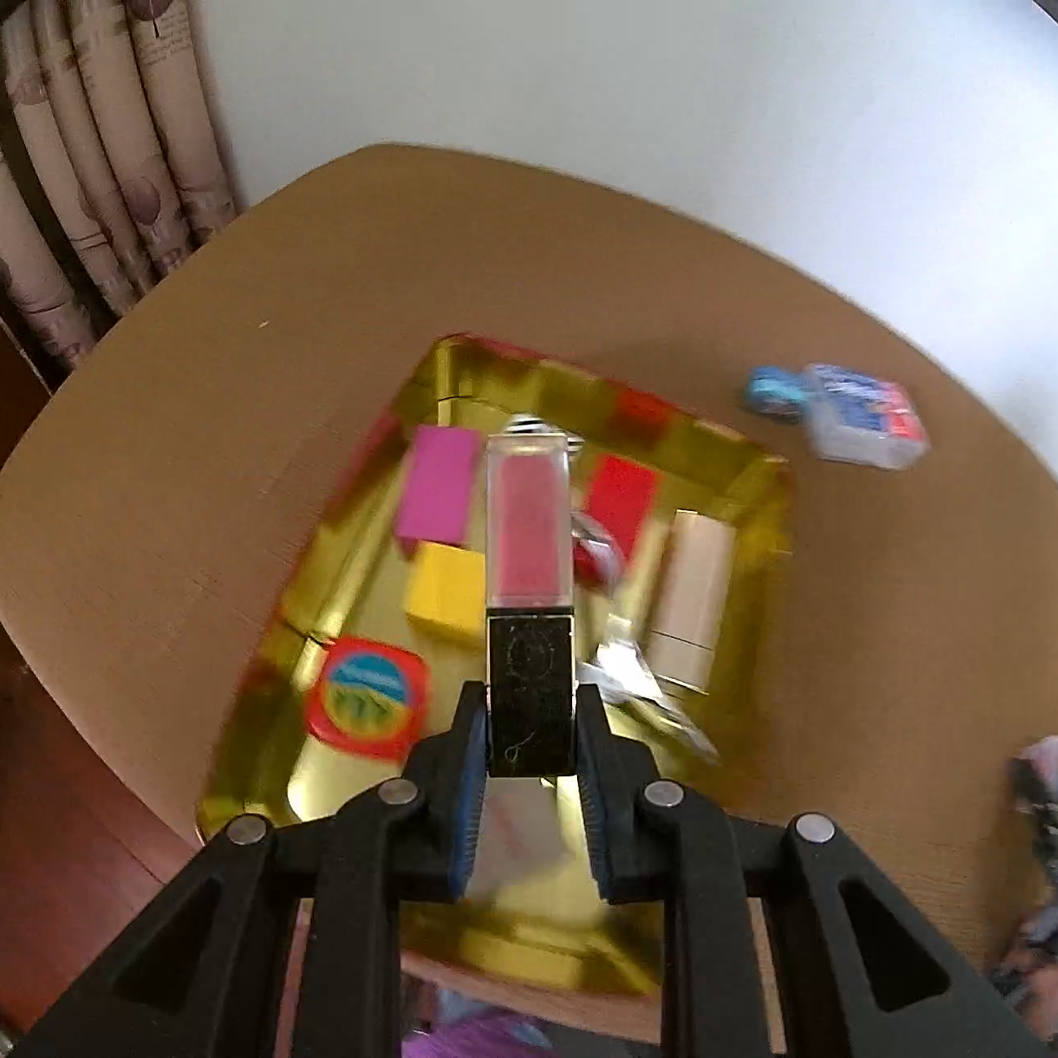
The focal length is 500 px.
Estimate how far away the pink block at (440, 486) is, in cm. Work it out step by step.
Real size ≈ 2.9 cm
Edges: (404, 481), (471, 492)
Apparent size = √((471 - 404)² + (492 - 481)²) = 68 px
Distance from the camera = focal length · real size / apparent size = 500 · 2.9 / 68 = 21.3 cm
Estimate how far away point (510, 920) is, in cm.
16.5
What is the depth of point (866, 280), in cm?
33.4
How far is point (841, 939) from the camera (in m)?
0.04
